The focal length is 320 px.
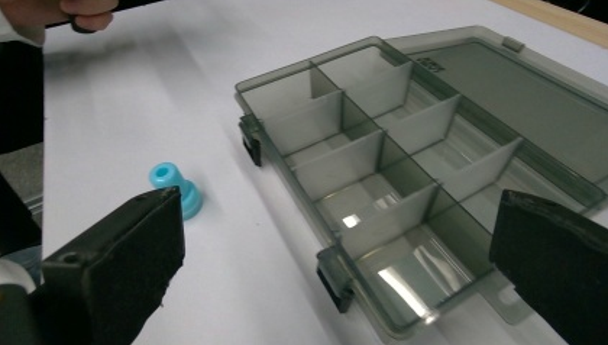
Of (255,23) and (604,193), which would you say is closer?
(604,193)

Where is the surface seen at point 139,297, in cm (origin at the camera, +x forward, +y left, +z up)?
(6.8, 3.6, -2.7)

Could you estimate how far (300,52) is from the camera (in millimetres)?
340

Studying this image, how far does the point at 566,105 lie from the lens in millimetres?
250

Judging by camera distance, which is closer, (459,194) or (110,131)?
(459,194)

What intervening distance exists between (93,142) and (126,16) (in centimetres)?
25.5

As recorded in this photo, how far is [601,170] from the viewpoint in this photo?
205 mm

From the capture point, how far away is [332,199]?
21.3 centimetres

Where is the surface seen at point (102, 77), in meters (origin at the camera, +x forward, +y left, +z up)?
(0.336, 0.217, 0.102)

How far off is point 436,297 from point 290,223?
95 mm

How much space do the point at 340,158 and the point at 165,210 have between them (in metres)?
0.13

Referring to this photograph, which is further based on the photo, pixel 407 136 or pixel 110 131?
pixel 110 131

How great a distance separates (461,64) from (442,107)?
0.360 ft

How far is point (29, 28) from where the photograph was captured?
310mm

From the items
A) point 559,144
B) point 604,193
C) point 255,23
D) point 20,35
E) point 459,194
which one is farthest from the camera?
point 255,23

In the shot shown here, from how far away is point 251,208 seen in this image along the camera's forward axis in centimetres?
21.5

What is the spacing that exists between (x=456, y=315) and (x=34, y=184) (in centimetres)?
142.6

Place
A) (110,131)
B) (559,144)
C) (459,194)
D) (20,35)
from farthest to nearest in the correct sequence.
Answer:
1. (20,35)
2. (110,131)
3. (559,144)
4. (459,194)

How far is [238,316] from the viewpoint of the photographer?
17.1 centimetres

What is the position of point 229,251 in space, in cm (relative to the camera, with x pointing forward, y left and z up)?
(19.6, 4.6, -4.9)

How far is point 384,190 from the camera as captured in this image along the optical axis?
8.42 inches

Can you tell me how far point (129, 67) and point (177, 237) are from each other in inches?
13.16

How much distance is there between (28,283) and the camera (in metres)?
0.29
